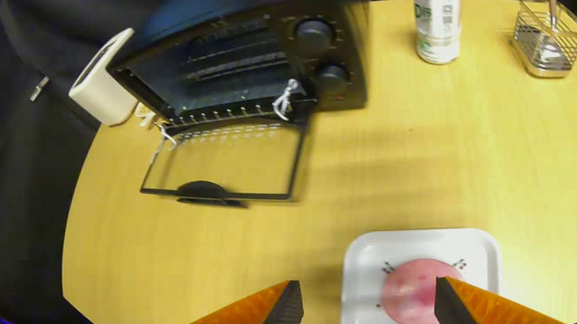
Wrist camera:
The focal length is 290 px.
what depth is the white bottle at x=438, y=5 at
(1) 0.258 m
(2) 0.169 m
(1)
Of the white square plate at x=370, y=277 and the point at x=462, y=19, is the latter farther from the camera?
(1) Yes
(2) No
(1)
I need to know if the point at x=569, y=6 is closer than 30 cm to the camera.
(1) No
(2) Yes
(1)
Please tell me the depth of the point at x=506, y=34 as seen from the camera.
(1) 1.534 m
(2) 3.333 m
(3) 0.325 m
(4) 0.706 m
(3)
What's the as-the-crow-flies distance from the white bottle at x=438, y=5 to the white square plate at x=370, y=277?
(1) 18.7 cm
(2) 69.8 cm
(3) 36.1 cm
(3)
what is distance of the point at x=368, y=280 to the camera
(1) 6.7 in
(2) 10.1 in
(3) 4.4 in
(2)
